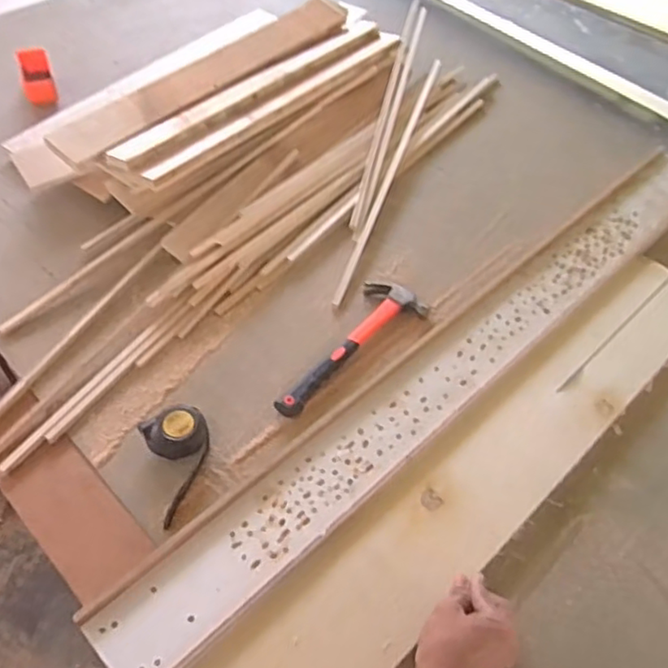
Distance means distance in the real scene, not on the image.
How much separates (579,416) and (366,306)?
12.57 inches

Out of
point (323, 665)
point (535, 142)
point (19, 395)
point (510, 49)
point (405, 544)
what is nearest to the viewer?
point (323, 665)

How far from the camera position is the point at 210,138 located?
95.5cm

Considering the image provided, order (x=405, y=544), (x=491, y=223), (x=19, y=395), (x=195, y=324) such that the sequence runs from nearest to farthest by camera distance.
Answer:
(x=405, y=544) < (x=19, y=395) < (x=195, y=324) < (x=491, y=223)

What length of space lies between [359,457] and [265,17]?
93.0 cm

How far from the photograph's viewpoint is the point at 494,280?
898 millimetres

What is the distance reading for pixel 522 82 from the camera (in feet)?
3.97

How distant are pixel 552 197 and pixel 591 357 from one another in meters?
0.32

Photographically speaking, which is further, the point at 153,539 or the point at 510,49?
the point at 510,49

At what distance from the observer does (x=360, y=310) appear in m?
0.87

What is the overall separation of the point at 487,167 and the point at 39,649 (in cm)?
130.8

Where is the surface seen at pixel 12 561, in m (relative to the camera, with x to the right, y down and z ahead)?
(-0.726, 0.514, 1.375)

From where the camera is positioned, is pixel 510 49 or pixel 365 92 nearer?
pixel 365 92

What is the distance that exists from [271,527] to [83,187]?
0.60 metres

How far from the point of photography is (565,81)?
47.82 inches

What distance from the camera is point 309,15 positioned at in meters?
1.19

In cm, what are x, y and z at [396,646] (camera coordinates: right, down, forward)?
(6.2, 31.0, 59.5)

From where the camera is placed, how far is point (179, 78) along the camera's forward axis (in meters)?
1.01

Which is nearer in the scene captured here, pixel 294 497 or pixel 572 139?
pixel 294 497

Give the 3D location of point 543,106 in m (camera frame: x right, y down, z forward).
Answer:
(0.394, -0.428, 1.175)

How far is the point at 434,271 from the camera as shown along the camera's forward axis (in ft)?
3.02

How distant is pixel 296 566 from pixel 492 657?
210mm

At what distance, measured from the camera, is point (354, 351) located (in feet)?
2.66
